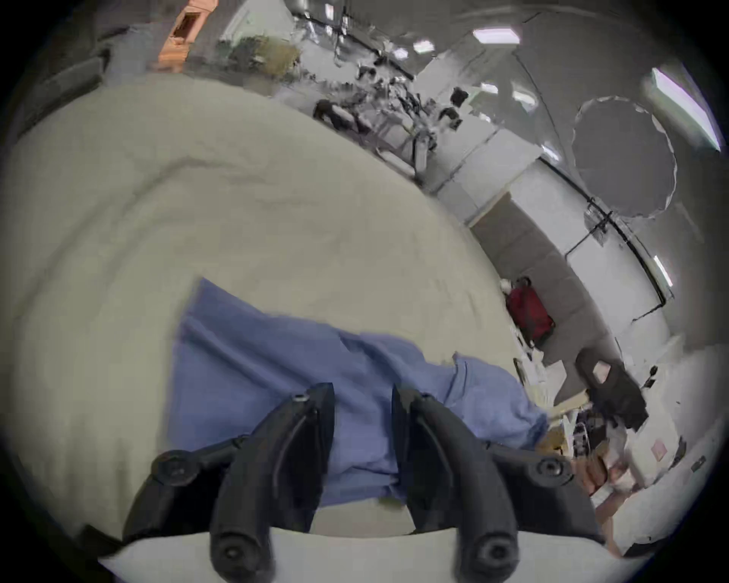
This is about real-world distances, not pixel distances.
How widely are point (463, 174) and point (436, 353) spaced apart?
341.1 centimetres

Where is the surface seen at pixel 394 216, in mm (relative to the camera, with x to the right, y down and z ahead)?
(71, -180, 492)

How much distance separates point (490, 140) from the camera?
236.9cm

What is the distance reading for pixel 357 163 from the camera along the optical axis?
606 millimetres

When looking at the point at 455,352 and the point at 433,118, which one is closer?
the point at 455,352

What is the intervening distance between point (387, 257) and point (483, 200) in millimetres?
2773

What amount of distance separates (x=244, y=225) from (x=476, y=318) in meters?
0.485

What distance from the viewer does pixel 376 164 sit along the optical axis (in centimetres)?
77.0

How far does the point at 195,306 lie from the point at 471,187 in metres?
3.326

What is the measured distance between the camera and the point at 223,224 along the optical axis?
185mm

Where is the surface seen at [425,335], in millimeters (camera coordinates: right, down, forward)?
(86, 61, 292)

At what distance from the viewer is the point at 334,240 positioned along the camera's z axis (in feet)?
0.934

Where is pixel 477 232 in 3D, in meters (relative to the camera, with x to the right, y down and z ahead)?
(0.706, -0.376, 1.204)

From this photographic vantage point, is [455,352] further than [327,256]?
Yes

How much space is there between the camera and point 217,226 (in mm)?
179

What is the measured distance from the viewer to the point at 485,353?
1.286ft

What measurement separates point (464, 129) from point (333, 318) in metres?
4.303

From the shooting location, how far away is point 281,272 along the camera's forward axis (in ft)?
0.660

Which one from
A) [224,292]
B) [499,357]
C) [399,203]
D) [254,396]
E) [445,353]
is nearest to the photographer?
[254,396]

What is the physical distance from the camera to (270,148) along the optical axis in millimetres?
339

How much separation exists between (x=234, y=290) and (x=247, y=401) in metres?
0.091

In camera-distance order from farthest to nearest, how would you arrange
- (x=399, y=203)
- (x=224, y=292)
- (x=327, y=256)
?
(x=399, y=203)
(x=327, y=256)
(x=224, y=292)

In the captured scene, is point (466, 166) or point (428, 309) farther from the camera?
point (466, 166)
